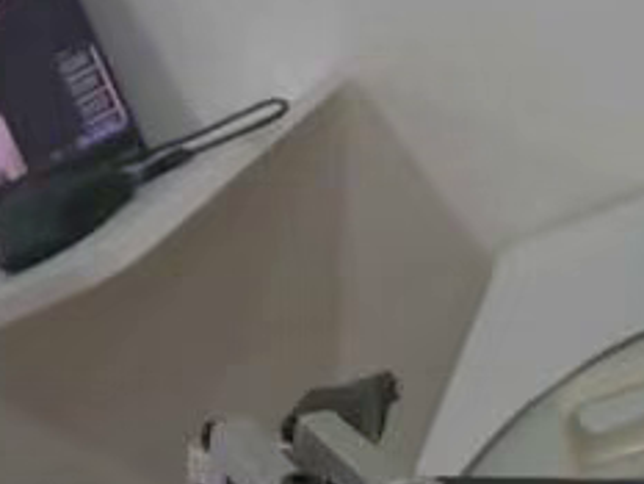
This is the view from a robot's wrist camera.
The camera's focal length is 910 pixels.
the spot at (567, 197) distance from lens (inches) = 30.0
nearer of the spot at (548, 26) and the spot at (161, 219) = spot at (161, 219)
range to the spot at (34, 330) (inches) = 41.2
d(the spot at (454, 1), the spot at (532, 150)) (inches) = 5.6
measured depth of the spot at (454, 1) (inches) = 28.7
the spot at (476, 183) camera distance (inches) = 31.1
